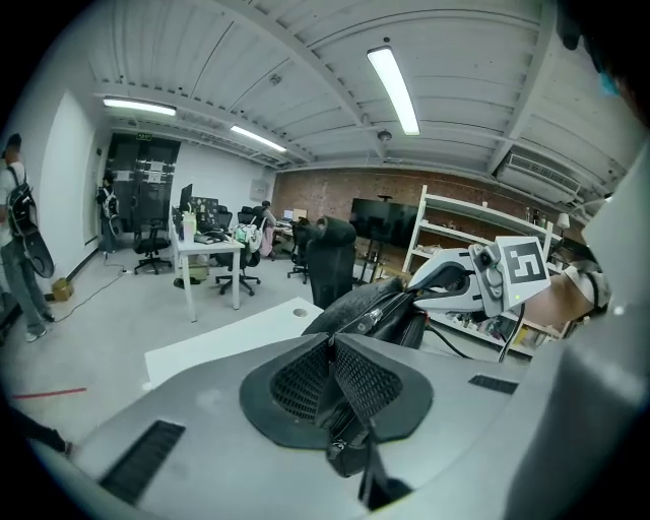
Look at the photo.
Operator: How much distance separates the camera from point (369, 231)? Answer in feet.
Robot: about 8.9 ft
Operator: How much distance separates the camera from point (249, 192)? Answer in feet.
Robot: about 13.7 ft
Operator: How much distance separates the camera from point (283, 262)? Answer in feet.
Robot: about 11.4 ft
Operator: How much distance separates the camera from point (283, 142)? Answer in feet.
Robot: about 9.6 ft
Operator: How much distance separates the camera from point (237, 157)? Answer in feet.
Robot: about 11.6 ft
